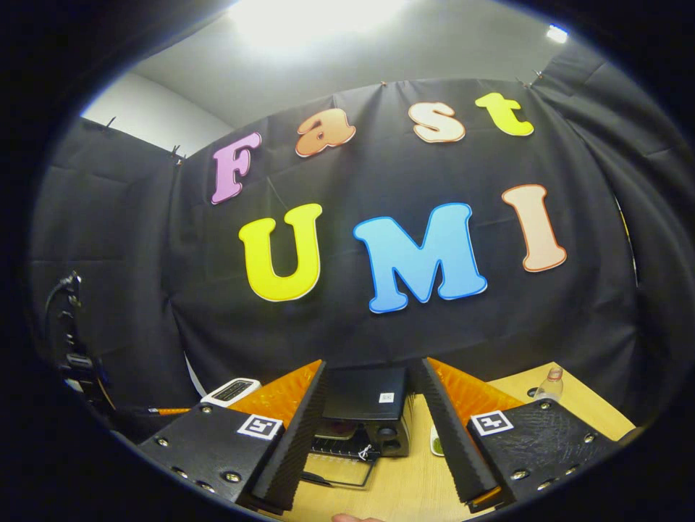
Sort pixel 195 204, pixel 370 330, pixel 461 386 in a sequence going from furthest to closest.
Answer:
pixel 195 204 > pixel 370 330 > pixel 461 386

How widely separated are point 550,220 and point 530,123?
0.484m

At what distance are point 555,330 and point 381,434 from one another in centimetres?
63.5

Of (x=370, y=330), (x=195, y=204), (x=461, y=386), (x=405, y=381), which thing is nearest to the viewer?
(x=461, y=386)

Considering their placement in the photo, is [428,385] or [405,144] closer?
[428,385]

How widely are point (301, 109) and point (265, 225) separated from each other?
0.602m

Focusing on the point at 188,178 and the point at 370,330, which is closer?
the point at 370,330

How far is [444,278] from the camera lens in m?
0.591

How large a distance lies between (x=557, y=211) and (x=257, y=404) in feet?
2.817

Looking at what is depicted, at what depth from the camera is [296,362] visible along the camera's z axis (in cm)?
68.6

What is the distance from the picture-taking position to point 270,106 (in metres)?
1.445

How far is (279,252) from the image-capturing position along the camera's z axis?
0.720 m

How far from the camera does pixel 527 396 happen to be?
15.13 inches

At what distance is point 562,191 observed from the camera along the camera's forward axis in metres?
0.487

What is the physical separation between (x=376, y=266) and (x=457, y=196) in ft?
1.097

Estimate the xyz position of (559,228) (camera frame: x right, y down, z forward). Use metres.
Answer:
(0.657, -0.123, 0.491)

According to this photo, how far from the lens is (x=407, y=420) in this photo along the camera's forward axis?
354 millimetres

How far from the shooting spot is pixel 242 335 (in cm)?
72.8

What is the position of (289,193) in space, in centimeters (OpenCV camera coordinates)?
(-19.8, -25.2, 73.1)

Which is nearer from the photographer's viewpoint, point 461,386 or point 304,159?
point 461,386

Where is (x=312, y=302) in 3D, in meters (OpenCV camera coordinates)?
(-0.107, 0.141, 0.683)

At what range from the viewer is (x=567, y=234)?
0.479 metres

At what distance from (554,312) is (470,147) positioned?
663 mm
